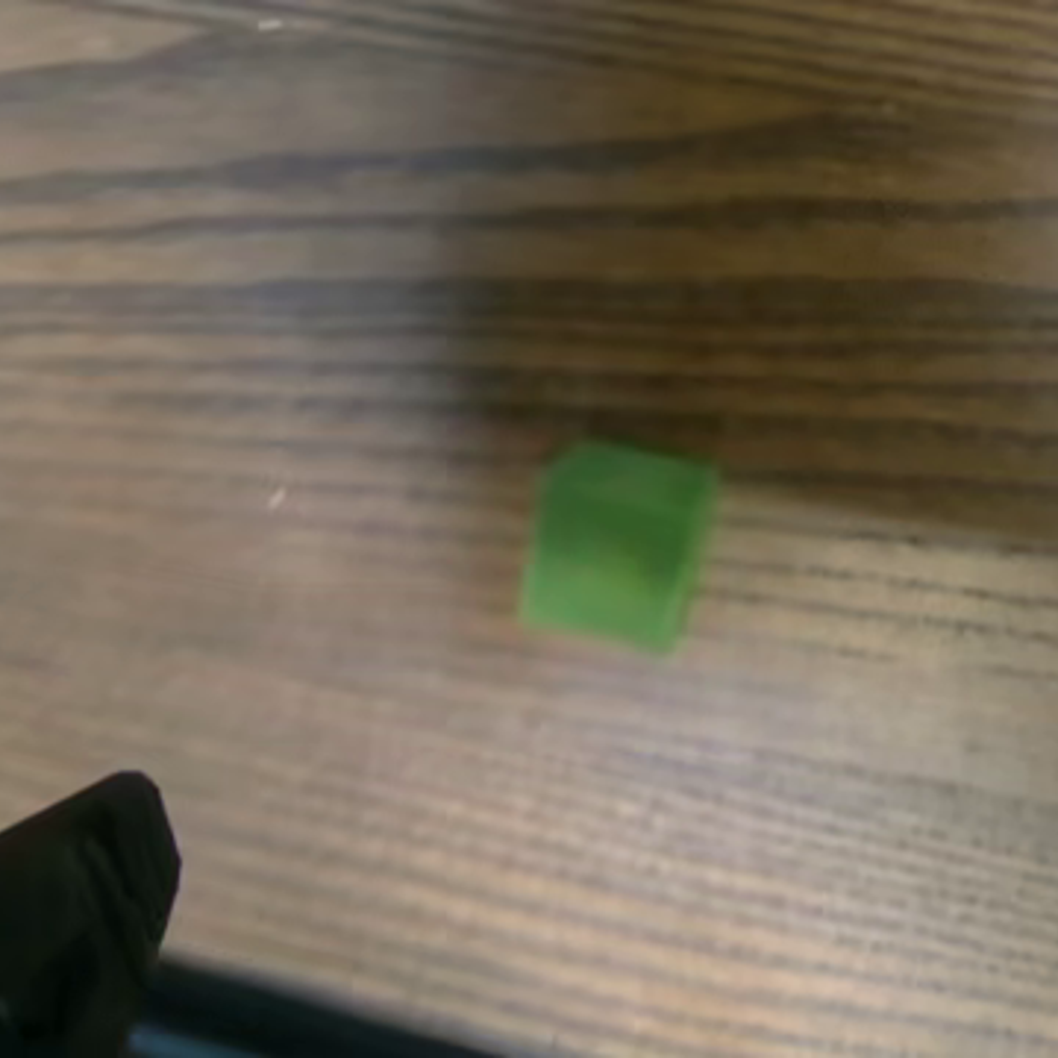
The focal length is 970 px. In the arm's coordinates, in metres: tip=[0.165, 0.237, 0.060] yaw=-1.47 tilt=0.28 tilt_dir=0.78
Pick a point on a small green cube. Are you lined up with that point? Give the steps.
Small green cube: pixel (621, 545)
Going straight down, the gripper lands at: (718, 586)
Offset right in the picture ≈ -0.013 m
Offset up in the picture ≈ 0.015 m
Picture right, in the arm's axes = (cos(yaw), sin(yaw)) = (cos(-1.47), sin(-1.47)) = (0.101, -0.995)
Picture up, in the arm's axes = (-sin(yaw), cos(yaw)) = (0.995, 0.101)
Move = offset right · picture right + offset up · picture up = -0.013 · (0.101, -0.995) + 0.015 · (0.995, 0.101) = (0.014, 0.014) m
Target = tip + move = (0.165, 0.237) + (0.014, 0.014) = (0.179, 0.251) m
Distance to move = √(0.014² + 0.014²) = 0.01980 m
Lined up (within 0.02 m)? 0.01980 < 0.02, so yes
